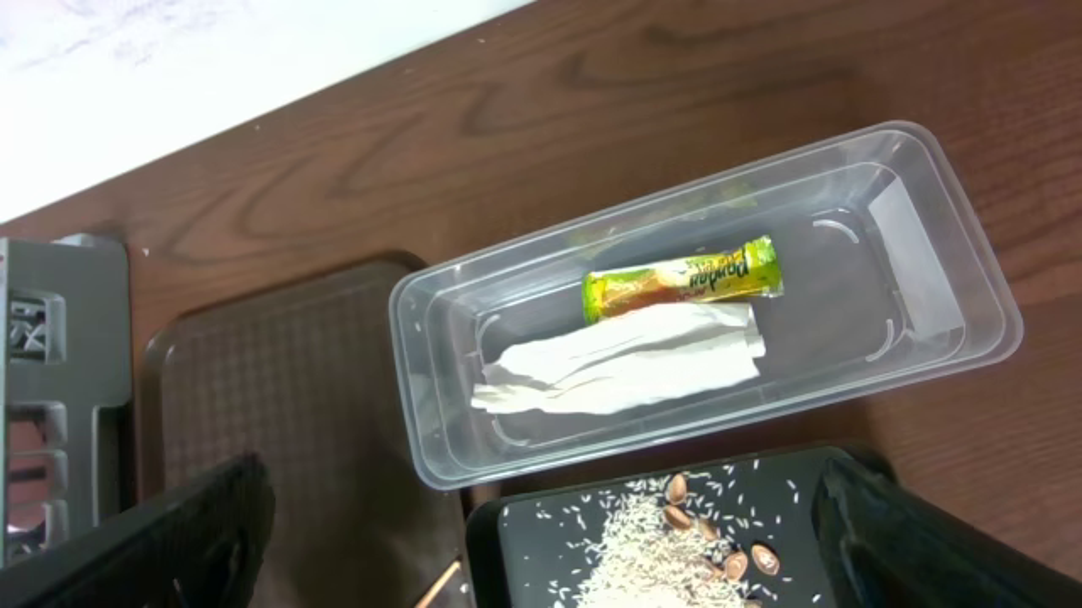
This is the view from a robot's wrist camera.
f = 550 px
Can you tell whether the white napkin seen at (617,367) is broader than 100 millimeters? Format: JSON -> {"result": false}
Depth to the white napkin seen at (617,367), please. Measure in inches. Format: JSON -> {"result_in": 14.5}
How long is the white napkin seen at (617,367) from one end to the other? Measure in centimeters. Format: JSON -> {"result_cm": 19.4}
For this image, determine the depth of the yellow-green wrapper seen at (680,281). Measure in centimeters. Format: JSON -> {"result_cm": 36.8}
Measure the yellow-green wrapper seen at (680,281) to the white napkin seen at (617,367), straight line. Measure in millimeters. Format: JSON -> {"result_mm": 71}
